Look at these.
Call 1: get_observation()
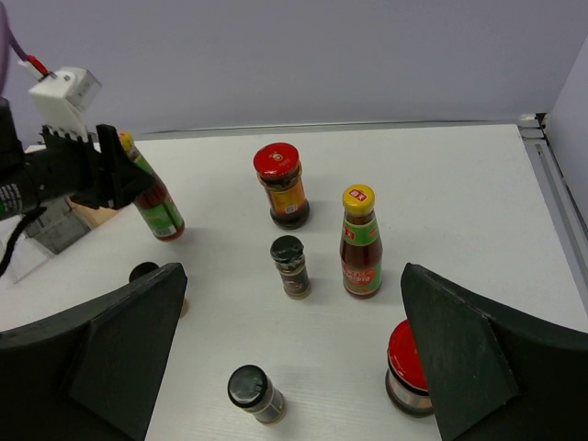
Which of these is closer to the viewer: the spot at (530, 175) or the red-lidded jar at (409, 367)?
red-lidded jar at (409, 367)

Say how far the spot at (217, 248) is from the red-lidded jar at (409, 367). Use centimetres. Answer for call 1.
37.1

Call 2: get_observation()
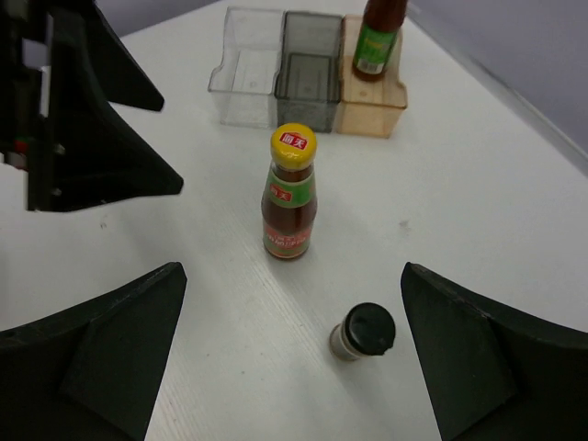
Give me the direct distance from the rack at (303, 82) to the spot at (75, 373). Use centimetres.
50.8

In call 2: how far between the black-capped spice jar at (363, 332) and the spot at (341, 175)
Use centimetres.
23.2

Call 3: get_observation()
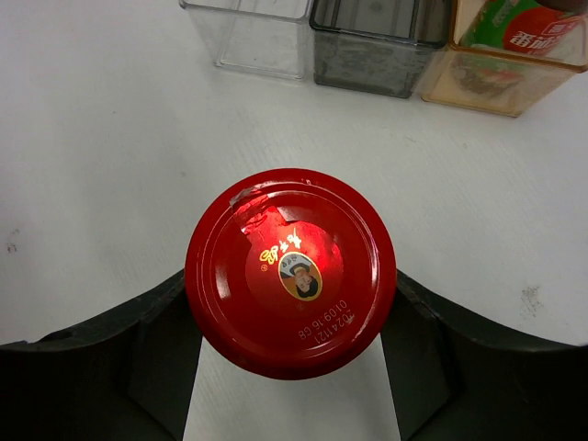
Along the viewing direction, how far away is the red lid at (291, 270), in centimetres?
10.7

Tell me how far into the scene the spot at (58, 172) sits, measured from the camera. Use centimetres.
26.2

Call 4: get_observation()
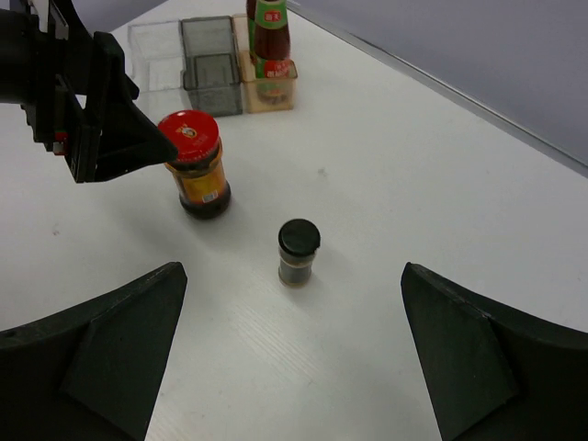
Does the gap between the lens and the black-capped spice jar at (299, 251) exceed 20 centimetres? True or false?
true

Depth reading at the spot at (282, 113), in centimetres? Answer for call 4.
56.3

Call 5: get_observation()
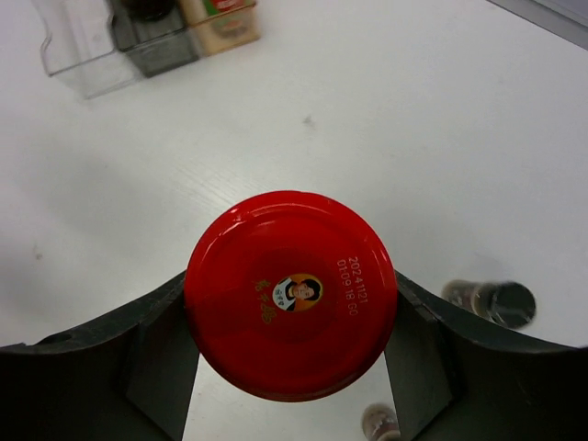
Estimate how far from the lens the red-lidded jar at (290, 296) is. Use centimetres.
10.7

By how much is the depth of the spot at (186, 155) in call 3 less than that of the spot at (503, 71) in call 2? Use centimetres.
29.2

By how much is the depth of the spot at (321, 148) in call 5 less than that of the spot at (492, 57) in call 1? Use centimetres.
18.0

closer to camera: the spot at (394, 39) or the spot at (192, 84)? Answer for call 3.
spot at (394, 39)

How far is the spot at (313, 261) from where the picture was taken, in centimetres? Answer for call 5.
10.7

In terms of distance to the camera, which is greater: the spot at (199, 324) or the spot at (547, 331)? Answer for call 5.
spot at (547, 331)

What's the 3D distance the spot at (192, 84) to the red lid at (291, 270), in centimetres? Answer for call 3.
21.8

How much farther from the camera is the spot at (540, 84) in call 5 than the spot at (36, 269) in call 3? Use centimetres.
19.1

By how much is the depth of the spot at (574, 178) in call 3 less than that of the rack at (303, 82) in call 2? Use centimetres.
27.3

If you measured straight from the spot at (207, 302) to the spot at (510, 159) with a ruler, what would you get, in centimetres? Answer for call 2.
43.4

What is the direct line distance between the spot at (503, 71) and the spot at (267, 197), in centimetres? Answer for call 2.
47.5

